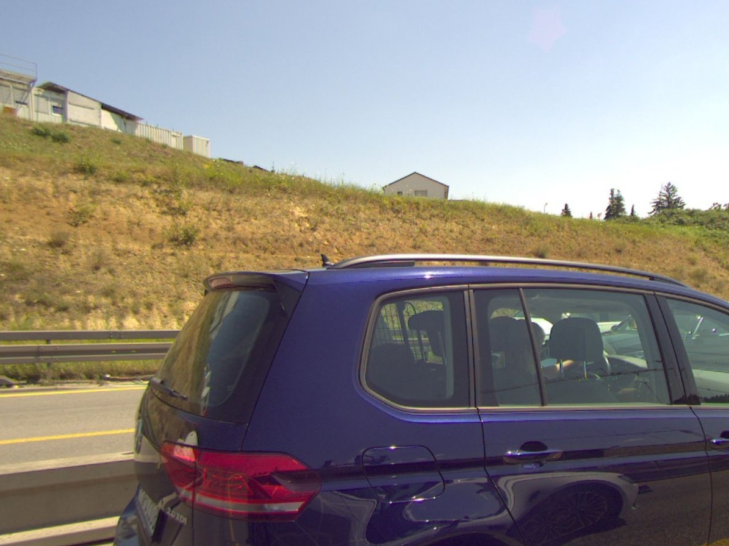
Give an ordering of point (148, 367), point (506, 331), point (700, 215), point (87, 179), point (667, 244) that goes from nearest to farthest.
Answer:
point (506, 331), point (148, 367), point (87, 179), point (667, 244), point (700, 215)

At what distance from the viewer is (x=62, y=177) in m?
20.6

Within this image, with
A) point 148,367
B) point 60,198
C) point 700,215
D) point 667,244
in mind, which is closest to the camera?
point 148,367

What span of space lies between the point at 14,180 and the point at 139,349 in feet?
65.3

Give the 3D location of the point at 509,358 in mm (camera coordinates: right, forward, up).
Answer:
(507, 2043, -285)

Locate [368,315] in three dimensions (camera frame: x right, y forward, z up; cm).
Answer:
(2, 283, -20)

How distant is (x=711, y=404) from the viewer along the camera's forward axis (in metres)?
2.40

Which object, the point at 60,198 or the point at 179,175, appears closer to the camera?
the point at 60,198

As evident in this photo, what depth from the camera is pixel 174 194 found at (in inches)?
840

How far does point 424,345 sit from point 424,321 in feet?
0.30

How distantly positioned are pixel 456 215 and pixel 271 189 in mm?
8868

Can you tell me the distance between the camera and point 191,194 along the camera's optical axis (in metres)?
22.3

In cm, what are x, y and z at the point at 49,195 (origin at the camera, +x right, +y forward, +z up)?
(-959, 1951, 226)

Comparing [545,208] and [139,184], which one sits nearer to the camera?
[139,184]

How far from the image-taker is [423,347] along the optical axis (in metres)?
2.19

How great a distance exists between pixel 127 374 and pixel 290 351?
3.29ft

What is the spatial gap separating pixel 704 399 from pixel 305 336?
1746 mm

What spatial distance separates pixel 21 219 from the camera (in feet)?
58.9

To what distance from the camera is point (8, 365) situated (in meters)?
11.0

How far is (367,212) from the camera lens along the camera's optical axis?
25.4 m

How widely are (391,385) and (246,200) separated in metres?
20.6

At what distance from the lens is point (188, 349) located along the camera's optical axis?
167cm

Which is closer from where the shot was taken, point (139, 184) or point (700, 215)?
point (139, 184)
